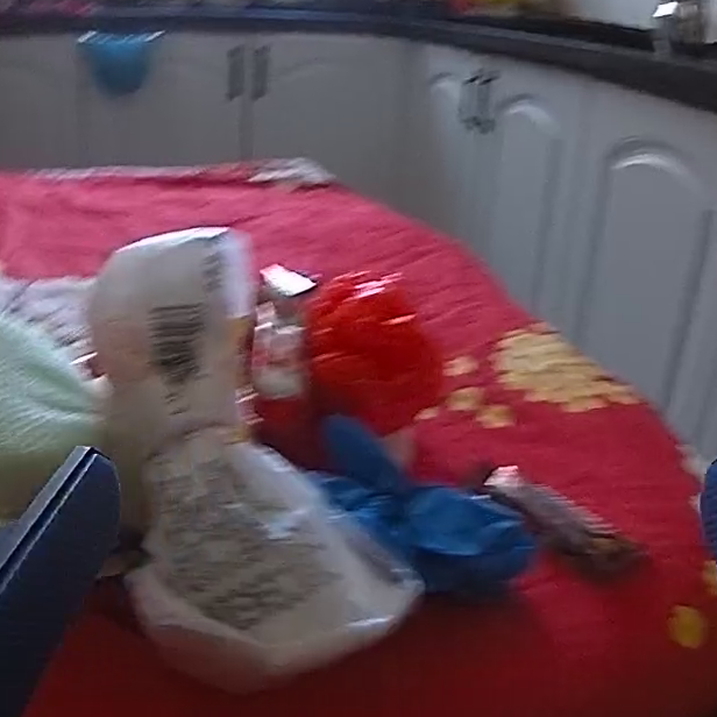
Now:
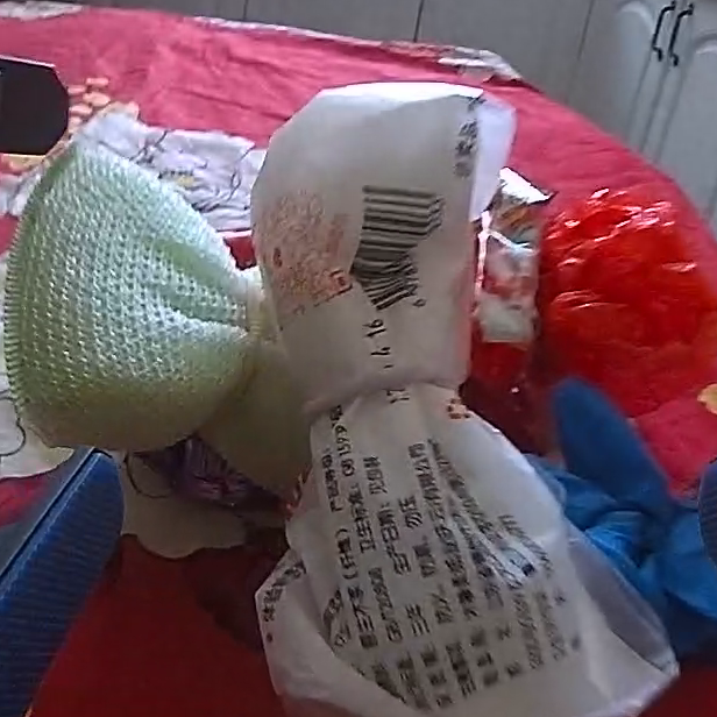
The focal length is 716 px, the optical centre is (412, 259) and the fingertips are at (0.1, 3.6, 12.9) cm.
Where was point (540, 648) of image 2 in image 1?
[309, 579]
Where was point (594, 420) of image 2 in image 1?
[352, 439]
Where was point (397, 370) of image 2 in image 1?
[190, 420]
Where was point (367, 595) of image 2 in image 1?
[190, 560]
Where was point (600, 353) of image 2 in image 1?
[353, 392]
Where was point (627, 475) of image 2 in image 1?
[379, 472]
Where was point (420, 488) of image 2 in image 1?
[211, 487]
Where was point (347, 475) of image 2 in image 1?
[169, 489]
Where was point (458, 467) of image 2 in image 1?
[238, 473]
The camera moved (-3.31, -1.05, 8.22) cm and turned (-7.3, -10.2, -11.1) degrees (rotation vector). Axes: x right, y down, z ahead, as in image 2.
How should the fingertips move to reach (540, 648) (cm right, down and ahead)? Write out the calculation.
Match in image 1: (309, 579)
Lens distortion: large, but it has little effect on this depth
With the camera's turn undone = (309, 579) rotated by (7.3, 10.2, 11.1) degrees = (391, 459)
Parallax in y = 459 − 648 = -189 px
Pixels from centre = 459 − 259 = 200 px
Depth = (focal length × move down − pixels from centre × move ahead) ÷ parallax = (716 × (-1.05) − 200 × 8.22) ÷ (-189) = (-751.8 − 1644) ÷ (-189) = -2395.8 ÷ (-189) = 12.7 cm
Right of the camera ≈ 2.5 cm
Down from the camera ≈ 7.9 cm
From the fingertips = (right, down, depth) − fingertips = (2.5, 7.9, 12.7) − (0.1, 3.6, 12.9) = (2.4, 4.3, -0.2) cm
Would closing now pinch that exact spot? no
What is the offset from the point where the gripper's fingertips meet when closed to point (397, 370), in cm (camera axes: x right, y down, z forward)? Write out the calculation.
Match in image 1: (190, 420)
Lens distortion: too large to triangulate
Depth ≈ 14.6 cm
Right of the camera = (x − centre x) × depth ÷ focal length = (397 − 412) × 14.6 ÷ 716 = -0.3 cm
Down from the camera = (y − centre y) × depth ÷ focal length = (370 − 259) × 14.6 ÷ 716 = 2.3 cm
From the fingertips = (right, down, depth) − fingertips = (-0.3, 2.3, 14.6) − (0.1, 3.6, 12.9) = (-0.4, -1.3, 1.7) cm
Would closing now pinch that exact spot? no
